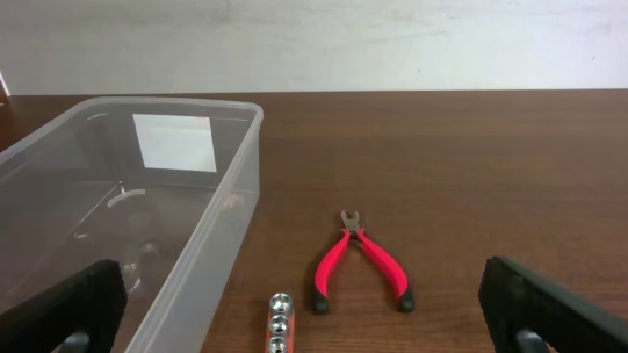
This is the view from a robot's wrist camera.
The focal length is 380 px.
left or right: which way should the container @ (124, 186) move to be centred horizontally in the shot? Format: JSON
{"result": "right"}
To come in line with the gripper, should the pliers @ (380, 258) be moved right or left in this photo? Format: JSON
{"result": "left"}
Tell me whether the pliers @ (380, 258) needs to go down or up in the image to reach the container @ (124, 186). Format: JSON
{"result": "up"}
